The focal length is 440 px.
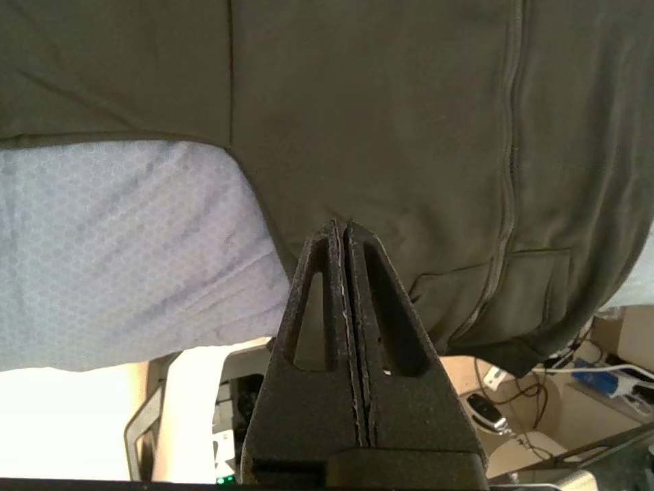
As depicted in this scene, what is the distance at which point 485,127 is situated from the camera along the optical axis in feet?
1.407

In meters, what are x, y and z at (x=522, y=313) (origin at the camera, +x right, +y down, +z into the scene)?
(0.228, 0.080, 0.533)

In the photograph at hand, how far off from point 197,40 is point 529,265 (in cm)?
39.9

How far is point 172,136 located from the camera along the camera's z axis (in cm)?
29.6

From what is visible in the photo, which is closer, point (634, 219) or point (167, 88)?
point (167, 88)

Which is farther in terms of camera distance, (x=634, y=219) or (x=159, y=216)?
(x=634, y=219)

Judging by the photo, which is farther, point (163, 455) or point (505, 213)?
point (163, 455)

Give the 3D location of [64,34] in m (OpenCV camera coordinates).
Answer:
(-0.161, -0.129, 0.260)

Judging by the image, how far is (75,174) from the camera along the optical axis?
0.925 feet

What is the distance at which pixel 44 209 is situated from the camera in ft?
0.924

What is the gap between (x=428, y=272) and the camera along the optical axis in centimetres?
43.8

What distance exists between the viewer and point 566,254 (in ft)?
1.657

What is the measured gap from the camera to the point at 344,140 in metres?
0.360

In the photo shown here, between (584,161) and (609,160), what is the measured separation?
0.030m

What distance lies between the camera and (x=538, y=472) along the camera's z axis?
19.96 inches

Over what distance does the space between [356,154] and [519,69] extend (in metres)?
0.197

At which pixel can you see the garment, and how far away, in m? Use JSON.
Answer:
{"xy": [383, 123], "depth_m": 0.374}

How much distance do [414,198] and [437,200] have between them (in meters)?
0.025
